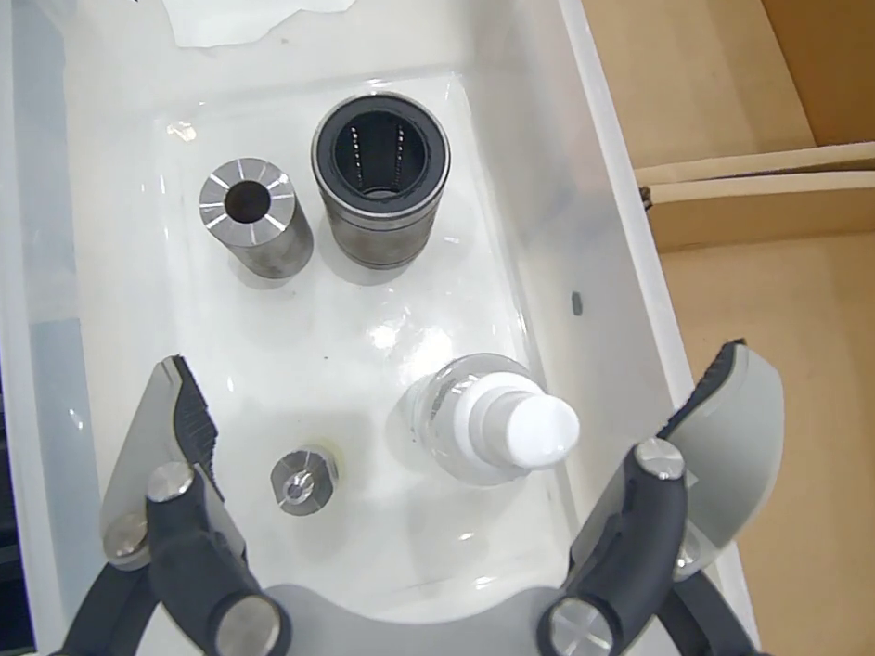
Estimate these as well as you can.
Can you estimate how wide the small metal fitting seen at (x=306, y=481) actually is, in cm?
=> 2.4 centimeters
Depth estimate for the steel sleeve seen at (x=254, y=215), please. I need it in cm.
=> 18.5 centimeters
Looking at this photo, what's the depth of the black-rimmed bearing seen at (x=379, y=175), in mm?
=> 211 millimeters
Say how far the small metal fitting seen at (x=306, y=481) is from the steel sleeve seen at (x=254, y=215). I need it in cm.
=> 11.0 centimeters
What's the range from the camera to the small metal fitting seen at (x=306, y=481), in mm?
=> 163 millimeters
